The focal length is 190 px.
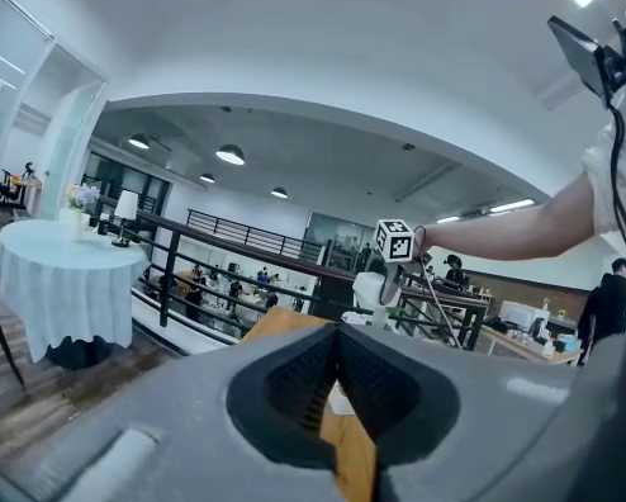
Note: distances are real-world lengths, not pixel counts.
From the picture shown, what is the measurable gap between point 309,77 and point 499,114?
1.873 m

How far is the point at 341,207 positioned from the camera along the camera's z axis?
256.52 inches

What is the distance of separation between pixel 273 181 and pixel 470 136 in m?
6.123

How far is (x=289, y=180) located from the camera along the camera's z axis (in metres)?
6.303

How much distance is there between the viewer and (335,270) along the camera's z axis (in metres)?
1.352

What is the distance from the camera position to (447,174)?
3.480 m

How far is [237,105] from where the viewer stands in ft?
4.749

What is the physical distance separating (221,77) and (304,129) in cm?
282.2

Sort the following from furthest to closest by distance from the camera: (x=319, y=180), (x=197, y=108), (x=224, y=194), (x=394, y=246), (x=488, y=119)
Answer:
(x=224, y=194) > (x=319, y=180) > (x=197, y=108) > (x=488, y=119) > (x=394, y=246)

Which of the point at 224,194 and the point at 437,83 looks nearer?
the point at 437,83

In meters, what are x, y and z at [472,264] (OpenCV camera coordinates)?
(4.689, 0.498, 4.578)

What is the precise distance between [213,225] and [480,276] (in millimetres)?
9151

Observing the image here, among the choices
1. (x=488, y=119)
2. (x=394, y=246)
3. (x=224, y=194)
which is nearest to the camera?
(x=394, y=246)

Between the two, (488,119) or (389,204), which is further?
(389,204)

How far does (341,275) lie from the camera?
131.7 cm

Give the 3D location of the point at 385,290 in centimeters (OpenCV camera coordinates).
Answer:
(17.0, 9.7, 43.0)

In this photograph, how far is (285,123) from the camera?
146.85 inches

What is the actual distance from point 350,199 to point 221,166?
4.620 metres

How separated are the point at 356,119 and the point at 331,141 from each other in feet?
10.170

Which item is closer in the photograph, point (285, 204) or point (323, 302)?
point (323, 302)

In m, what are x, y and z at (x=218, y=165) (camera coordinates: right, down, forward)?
(-3.266, -2.816, 5.919)

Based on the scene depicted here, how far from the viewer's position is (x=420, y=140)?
4.013 ft

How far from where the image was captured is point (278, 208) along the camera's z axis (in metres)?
6.841
